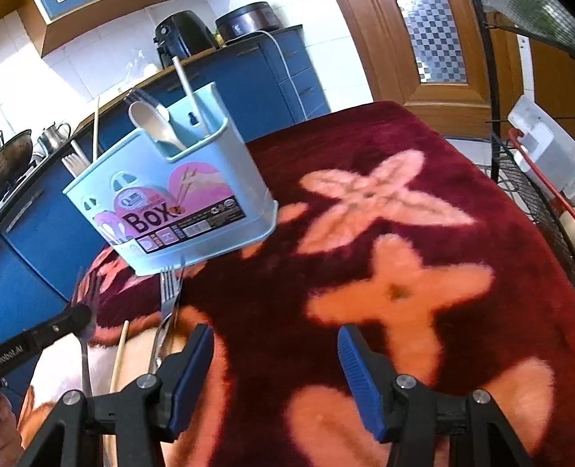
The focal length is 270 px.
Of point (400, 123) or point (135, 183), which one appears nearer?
point (135, 183)

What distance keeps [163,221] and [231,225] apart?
0.07m

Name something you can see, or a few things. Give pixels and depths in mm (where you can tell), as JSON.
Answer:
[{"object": "blue kitchen counter", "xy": [256, 76], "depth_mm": 1063}, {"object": "wooden chopstick", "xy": [119, 363], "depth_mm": 180}, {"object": "wire rack", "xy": [558, 231]}]

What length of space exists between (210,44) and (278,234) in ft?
4.02

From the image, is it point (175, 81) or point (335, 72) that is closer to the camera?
point (175, 81)

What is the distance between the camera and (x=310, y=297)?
0.17 m

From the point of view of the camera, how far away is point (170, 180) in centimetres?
20.7

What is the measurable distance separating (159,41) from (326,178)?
1.22 metres

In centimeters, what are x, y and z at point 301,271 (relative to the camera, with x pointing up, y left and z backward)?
(-2.7, -1.0, -19.3)

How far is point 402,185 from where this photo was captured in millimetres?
230

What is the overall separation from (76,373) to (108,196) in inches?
7.40

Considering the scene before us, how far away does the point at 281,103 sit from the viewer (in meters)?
1.21

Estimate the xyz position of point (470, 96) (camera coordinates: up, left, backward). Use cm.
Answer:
(71.5, -92.7, -101.8)

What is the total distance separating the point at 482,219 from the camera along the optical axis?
0.16m

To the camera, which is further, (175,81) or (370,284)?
(175,81)

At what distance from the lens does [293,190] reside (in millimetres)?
292

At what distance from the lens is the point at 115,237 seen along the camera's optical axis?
0.821 feet

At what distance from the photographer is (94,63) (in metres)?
0.87
